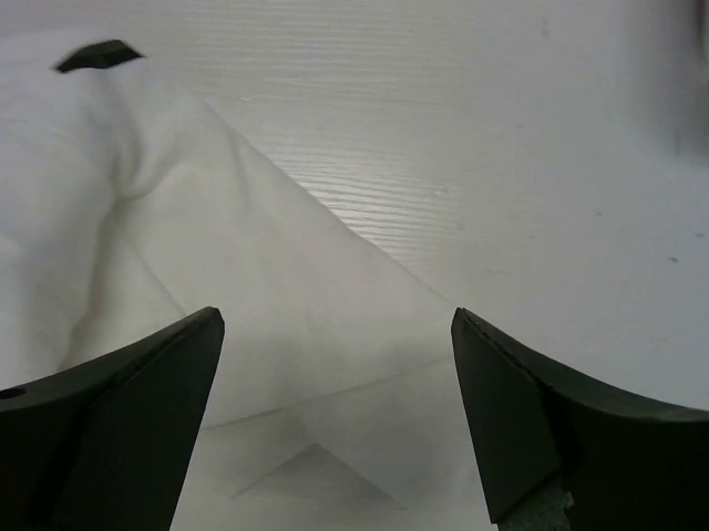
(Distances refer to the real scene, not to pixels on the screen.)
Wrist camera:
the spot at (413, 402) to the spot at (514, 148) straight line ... 0.154 metres
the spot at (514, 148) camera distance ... 0.247 metres
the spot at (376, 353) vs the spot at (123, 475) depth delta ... 0.150 metres
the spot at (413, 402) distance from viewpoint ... 0.238 metres
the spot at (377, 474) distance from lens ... 0.234 metres
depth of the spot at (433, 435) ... 0.237 metres
